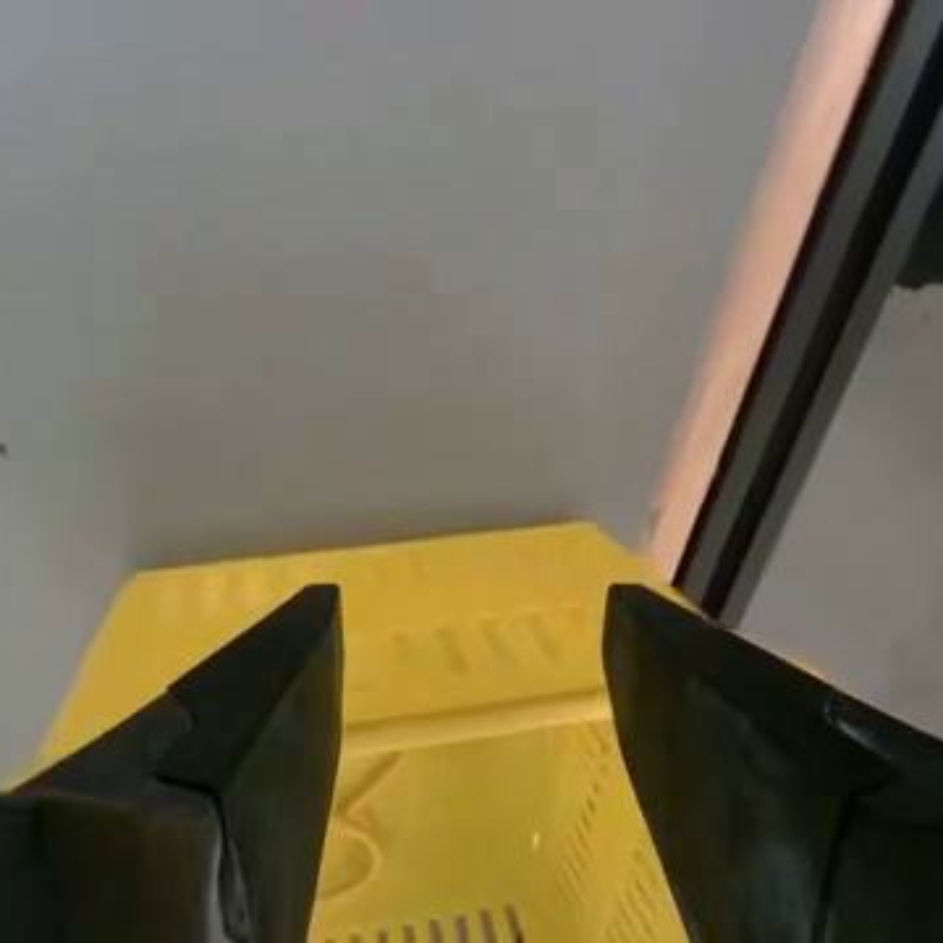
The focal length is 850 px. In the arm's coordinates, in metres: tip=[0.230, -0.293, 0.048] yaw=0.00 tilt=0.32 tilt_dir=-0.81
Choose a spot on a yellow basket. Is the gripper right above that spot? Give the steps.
Yellow basket: pixel (441, 653)
Where the gripper would land: (389, 435)
Offset right in the picture ~ -0.001 m
Offset up in the picture ~ -0.015 m
Picture right, in the arm's axes = (cos(yaw), sin(yaw)) = (cos(0.00), sin(0.00)) = (1.000, 0.000)
Picture up, in the arm's axes = (-sin(yaw), cos(yaw)) = (0.000, 1.000)
Move = offset right * picture right + offset up * picture up = -0.001 * (1.000, 0.000) + (-0.015) * (0.000, 1.000) = (-0.001, -0.015) m
Target = tip + move = (0.230, -0.293) + (-0.001, -0.015) = (0.229, -0.308) m
Distance to move = sqrt((-0.001)**2 + (-0.015)**2) = 0.015 m
Lined up (within 0.02 m)? 0.015 < 0.02, so yes
